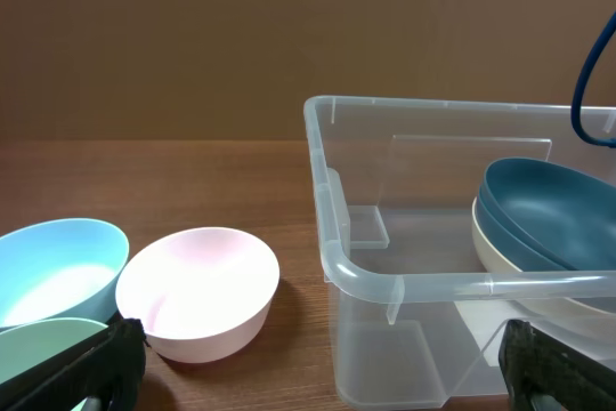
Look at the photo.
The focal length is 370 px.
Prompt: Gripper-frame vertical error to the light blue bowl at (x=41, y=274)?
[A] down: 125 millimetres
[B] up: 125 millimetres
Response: A

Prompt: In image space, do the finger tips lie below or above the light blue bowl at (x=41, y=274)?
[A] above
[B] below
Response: B

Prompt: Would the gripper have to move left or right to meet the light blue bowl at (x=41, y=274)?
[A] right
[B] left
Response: B

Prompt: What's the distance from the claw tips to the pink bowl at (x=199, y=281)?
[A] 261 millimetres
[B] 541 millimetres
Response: A

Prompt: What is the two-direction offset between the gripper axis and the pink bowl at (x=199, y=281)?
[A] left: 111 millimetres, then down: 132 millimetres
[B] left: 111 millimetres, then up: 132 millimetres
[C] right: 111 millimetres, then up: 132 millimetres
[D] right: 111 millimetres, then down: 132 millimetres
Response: A

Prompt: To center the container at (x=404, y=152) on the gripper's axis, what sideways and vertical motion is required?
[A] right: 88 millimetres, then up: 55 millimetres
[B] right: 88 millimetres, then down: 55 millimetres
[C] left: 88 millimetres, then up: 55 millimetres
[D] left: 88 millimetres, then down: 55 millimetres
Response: B

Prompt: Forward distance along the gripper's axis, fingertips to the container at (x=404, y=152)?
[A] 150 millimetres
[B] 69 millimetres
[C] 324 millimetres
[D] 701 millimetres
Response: C

